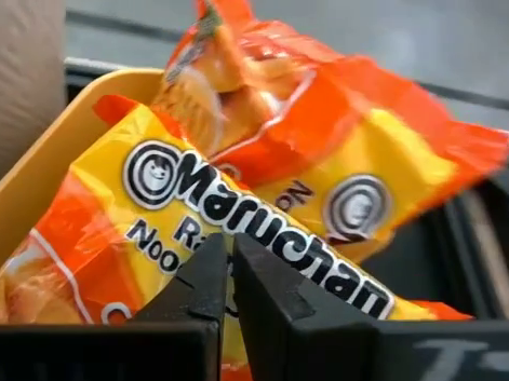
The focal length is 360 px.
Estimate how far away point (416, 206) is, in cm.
11.6
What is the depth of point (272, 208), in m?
0.111
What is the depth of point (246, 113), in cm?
12.6
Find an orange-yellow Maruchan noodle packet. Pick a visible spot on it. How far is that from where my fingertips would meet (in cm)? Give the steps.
Where the fingertips would meet: pixel (237, 254), depth: about 10.9 cm
Orange-yellow Maruchan noodle packet: pixel (323, 130), depth: about 12.0 cm
Ahead = object depth - fingertip depth = 12.0 - 10.9 = 1.1 cm
Right of the fingertips: about 3.0 cm
Down from the fingertips: about -4.0 cm
Distance = sqrt(ahead^2 + right^2 + down^2) = sqrt(1.1^2 + 3.0^2 + (-4.0)^2) = 5.1 cm
